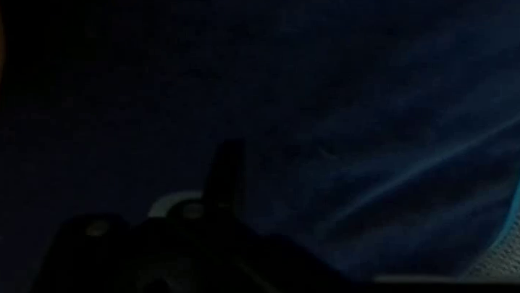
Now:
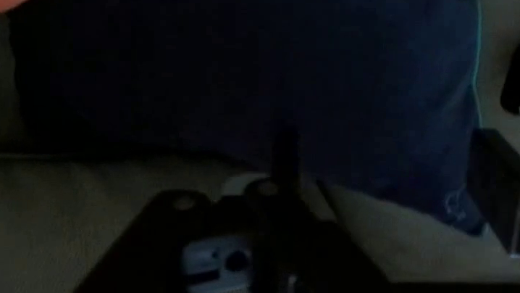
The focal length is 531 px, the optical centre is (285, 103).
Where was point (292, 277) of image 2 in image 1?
on the gripper
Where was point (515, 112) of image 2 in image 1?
out of view
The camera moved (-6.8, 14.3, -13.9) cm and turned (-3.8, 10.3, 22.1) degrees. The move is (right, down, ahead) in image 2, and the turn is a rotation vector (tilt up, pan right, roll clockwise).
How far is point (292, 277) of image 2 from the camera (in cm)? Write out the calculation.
Same point in image 1: it moves with the camera, so can't triangulate
Depth by eye: about 9.4 cm
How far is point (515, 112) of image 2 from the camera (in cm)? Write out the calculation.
Same point in image 1: out of view, so can't triangulate
Depth by eye: about 39.7 cm
